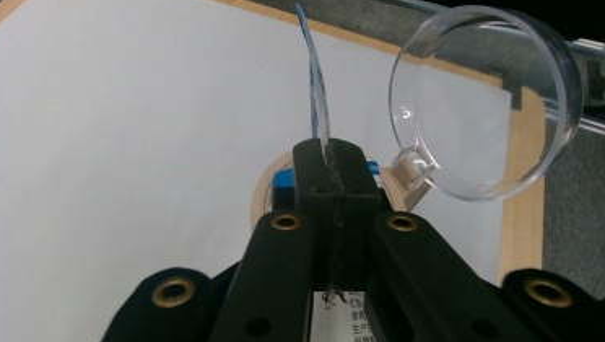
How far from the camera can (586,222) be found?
971 millimetres

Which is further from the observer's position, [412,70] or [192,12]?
[192,12]

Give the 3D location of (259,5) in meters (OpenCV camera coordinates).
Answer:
(-0.048, -0.185, 0.397)

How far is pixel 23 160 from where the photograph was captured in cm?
28.2

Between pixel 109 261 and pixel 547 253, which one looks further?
pixel 547 253

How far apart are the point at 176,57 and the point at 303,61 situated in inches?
4.89

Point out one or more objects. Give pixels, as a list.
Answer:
- clear cup (485, 105)

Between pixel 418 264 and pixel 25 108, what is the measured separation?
0.364 m

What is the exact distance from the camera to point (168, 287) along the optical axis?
0.062m

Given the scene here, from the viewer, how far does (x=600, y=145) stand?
43.38 inches

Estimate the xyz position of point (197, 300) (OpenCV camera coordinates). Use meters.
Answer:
(-0.018, 0.022, 0.059)

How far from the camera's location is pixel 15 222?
257 mm

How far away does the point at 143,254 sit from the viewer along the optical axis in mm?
252

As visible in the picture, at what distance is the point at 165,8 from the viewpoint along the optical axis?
1.237ft

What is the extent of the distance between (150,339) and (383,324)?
4.7 centimetres

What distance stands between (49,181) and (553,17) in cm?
138.0

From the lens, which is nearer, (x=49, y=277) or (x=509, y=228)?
(x=49, y=277)

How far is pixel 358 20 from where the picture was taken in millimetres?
1242
